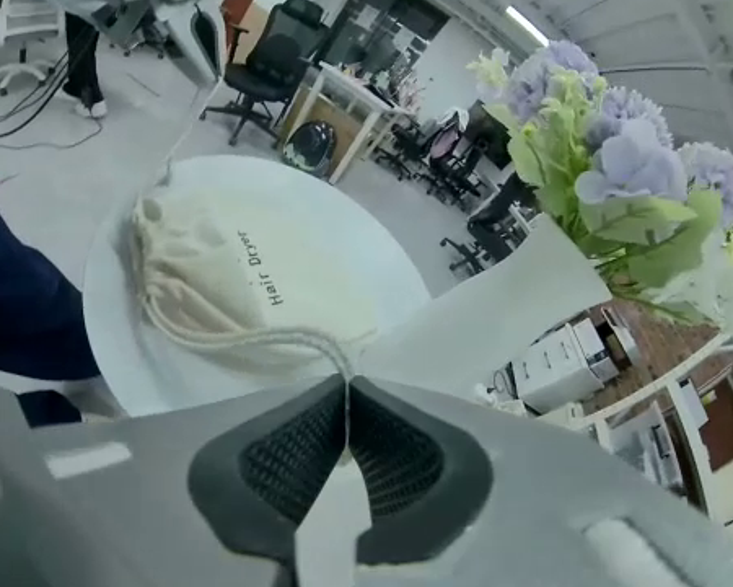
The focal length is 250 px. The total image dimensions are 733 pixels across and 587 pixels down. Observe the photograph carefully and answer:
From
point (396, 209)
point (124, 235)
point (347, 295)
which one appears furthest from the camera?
point (396, 209)

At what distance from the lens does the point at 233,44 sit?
1.076 m

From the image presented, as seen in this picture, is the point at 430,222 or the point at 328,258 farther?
the point at 430,222

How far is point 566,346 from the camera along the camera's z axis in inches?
60.66

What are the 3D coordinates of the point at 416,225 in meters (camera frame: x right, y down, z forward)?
(0.517, -0.685, 2.445)

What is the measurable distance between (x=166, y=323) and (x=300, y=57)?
1.965m

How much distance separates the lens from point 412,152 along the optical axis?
290.1 cm

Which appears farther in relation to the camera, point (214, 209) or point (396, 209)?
point (396, 209)

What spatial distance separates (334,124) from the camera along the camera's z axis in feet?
5.225

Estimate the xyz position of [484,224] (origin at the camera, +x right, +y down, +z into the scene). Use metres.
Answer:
(1.176, -0.654, 2.260)

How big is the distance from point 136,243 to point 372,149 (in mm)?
3143

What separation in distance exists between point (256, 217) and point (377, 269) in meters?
0.207

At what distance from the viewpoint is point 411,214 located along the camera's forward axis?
100.18 inches

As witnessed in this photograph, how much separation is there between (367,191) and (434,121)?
4.856ft

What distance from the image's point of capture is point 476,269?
2542 millimetres

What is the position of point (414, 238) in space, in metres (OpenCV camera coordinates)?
(0.451, -0.500, 2.234)

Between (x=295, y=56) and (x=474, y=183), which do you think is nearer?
(x=295, y=56)

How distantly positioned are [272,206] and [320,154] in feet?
4.950

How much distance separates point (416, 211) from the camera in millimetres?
2710

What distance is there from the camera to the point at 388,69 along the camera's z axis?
6.499 ft

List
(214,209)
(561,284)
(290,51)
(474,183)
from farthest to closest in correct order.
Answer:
(474,183) → (290,51) → (214,209) → (561,284)

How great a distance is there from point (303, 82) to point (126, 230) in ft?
6.495

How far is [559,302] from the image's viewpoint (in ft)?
0.487
